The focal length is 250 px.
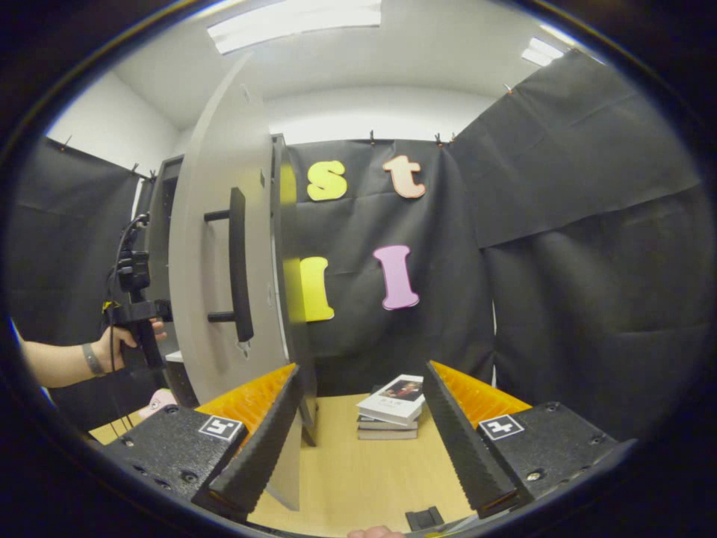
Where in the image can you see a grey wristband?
[92, 359]

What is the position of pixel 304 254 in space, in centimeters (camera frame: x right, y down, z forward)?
(-23.3, -7.1, 100.5)

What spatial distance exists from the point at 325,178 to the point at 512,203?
2.753 feet

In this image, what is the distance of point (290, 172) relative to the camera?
0.698m

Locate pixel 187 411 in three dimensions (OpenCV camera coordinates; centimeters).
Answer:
(-7.3, 6.7, 6.4)

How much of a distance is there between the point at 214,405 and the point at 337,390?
3.225ft

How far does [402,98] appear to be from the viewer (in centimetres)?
122.7

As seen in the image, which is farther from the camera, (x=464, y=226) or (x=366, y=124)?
(x=366, y=124)

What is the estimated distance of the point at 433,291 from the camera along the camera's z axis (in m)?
0.986

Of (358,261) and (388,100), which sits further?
(388,100)

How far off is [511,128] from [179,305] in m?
1.104

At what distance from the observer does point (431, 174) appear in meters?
1.056

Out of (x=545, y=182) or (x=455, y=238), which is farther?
(x=455, y=238)

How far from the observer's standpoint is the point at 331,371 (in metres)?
0.923

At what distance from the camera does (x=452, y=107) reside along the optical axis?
1.185 metres

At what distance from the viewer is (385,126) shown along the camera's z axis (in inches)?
45.95

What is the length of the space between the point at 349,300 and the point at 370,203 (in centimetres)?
49.9

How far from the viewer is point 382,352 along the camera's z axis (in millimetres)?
955
